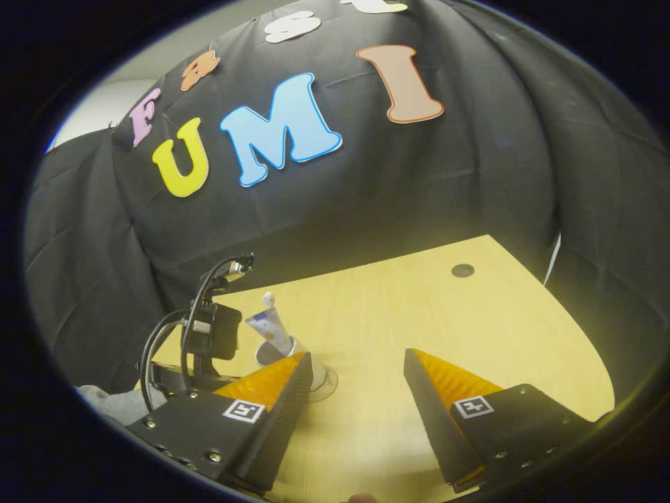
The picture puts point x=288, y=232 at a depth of 694mm.
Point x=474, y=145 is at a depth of 440mm.
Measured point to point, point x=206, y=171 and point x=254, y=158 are 231mm apart.
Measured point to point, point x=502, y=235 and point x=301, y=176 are 629mm apart.
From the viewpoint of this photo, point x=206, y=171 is 677mm away.
